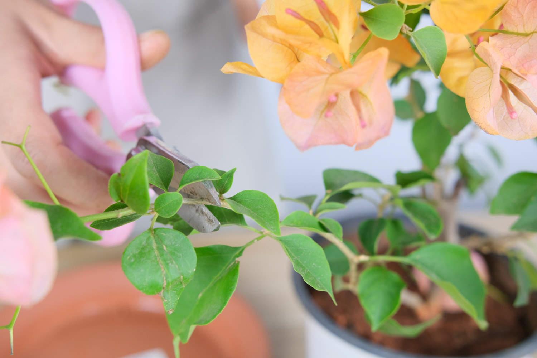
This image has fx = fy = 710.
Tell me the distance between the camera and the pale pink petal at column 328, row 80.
Around 26.5 cm
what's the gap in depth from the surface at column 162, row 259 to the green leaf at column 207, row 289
Around 4.3 cm
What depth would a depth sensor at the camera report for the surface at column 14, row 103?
Around 35.3 cm
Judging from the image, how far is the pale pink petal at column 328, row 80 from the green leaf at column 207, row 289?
Around 10.7 cm
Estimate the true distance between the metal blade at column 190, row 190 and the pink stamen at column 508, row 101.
Around 13.6 cm
